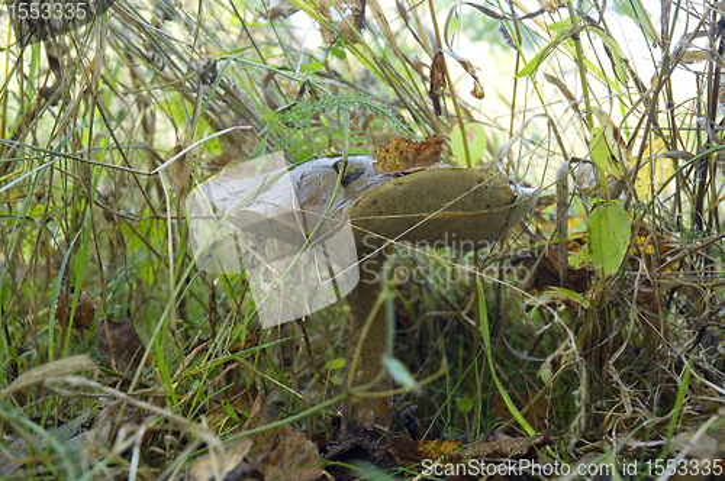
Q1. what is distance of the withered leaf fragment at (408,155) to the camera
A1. 0.234 metres

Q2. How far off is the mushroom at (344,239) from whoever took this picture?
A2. 0.262 metres

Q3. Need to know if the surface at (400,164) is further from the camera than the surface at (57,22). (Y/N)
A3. N

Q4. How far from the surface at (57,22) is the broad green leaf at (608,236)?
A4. 0.260 metres

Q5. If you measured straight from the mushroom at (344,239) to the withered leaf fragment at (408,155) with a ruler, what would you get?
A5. 0.051 metres

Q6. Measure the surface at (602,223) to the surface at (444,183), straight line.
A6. 0.062 metres

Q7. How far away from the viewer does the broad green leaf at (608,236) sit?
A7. 0.223 metres

